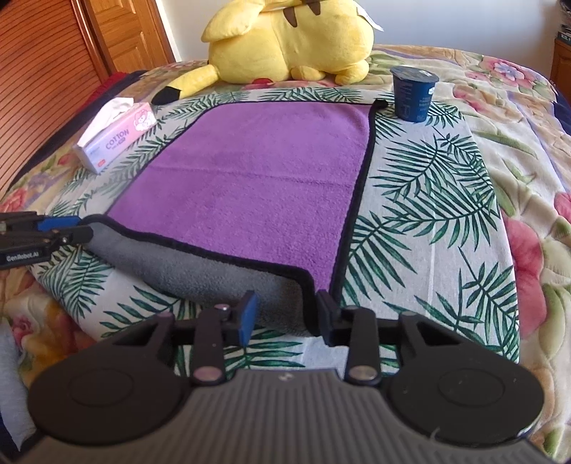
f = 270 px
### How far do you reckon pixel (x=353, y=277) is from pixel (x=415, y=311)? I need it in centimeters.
Straight line: 5.3cm.

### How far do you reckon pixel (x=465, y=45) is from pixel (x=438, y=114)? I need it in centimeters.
Straight line: 126.3cm.

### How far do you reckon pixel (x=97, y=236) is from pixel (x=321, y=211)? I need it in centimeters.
Straight line: 23.5cm.

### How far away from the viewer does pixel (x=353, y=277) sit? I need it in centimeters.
I'd say 18.8cm.

